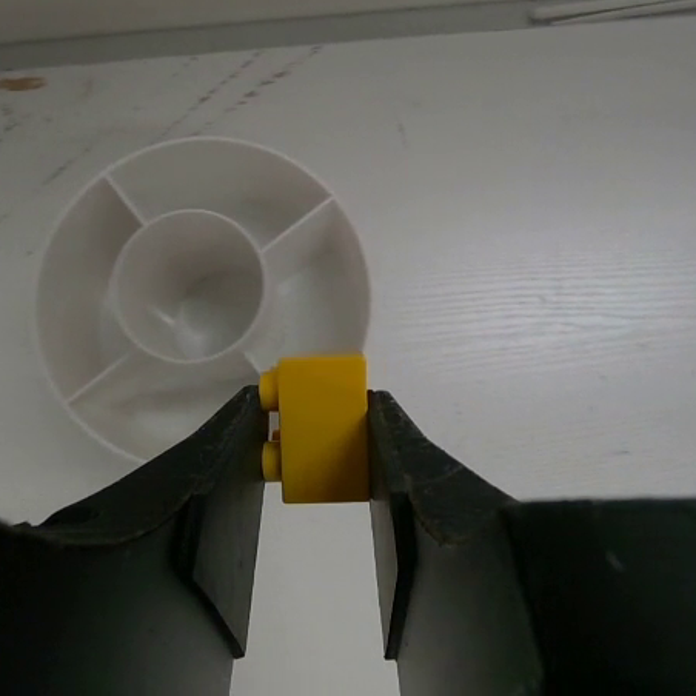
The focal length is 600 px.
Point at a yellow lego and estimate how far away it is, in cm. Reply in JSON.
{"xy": [322, 427], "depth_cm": 12.9}
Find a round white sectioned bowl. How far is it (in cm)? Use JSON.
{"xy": [88, 250], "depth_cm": 29.7}
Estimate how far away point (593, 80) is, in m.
0.383
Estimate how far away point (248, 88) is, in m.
0.379
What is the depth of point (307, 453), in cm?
12.9
